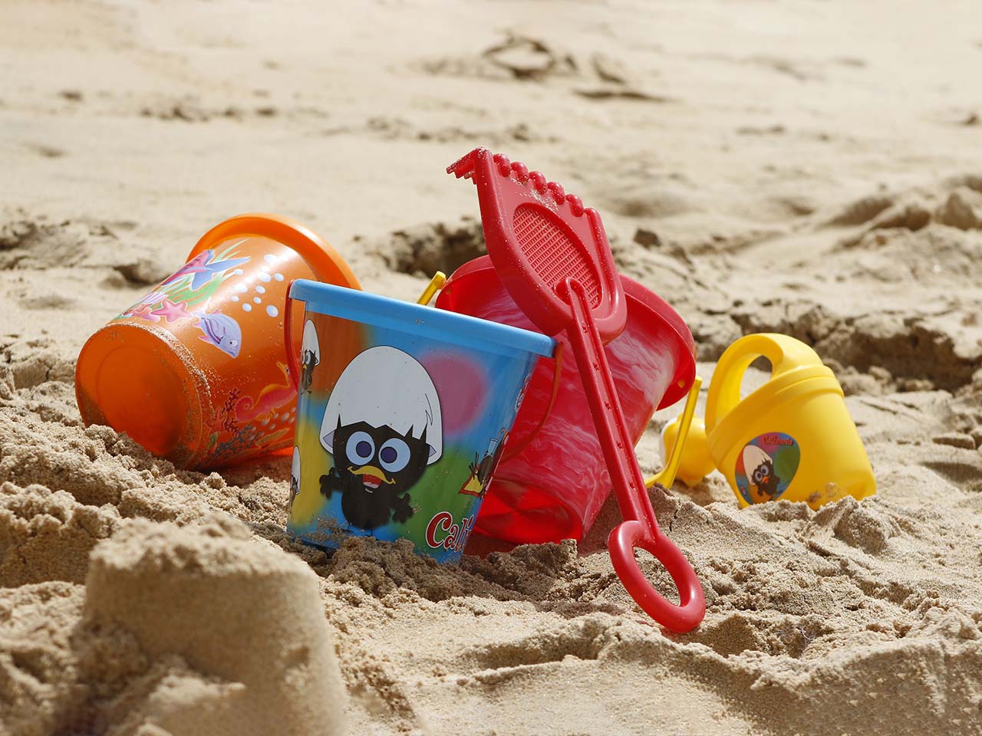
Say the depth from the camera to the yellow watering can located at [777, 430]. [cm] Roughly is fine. 116 centimeters
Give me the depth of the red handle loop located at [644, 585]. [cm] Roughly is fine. 91 centimeters
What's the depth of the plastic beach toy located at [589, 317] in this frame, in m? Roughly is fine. 1.00 meters
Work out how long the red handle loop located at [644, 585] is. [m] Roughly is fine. 0.07 meters
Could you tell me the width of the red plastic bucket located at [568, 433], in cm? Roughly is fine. 19 centimeters
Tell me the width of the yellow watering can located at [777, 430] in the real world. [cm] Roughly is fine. 12 centimeters
